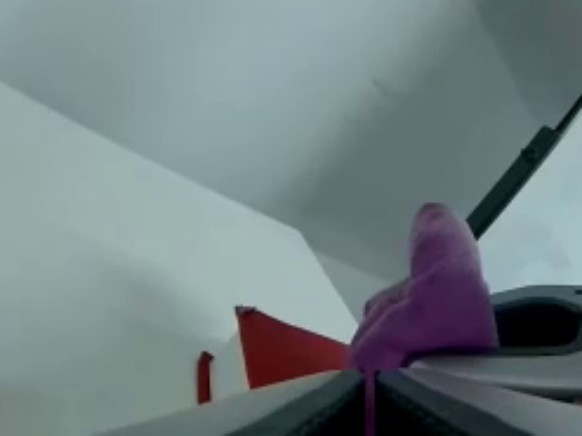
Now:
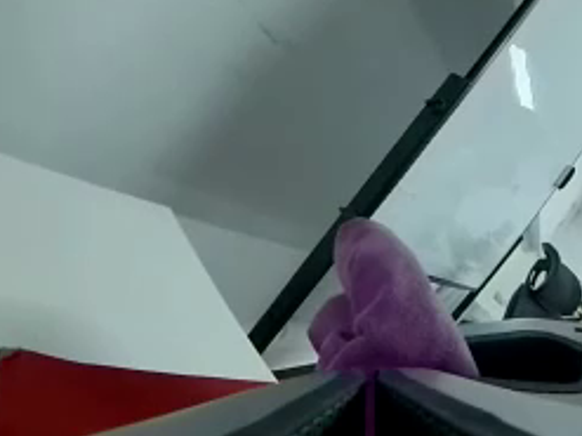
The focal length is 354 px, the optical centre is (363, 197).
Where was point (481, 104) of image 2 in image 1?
[571, 152]
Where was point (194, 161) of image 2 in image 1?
[310, 194]
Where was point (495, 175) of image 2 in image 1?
[581, 220]
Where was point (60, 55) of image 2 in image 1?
[210, 97]
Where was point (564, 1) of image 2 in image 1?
out of view
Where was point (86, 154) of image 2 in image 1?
[221, 181]
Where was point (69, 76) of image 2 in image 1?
[216, 115]
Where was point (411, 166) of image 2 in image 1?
[507, 207]
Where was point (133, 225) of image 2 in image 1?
[276, 241]
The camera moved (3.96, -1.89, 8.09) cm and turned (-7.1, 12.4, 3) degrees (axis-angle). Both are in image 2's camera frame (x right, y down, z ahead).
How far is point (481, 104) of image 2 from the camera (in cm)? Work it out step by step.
Match in image 1: (571, 152)
Lens distortion: too large to triangulate
Depth ≈ 56.4 cm
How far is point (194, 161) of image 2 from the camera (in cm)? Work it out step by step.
Match in image 1: (310, 194)
Lens distortion: too large to triangulate
Depth ≈ 61.9 cm
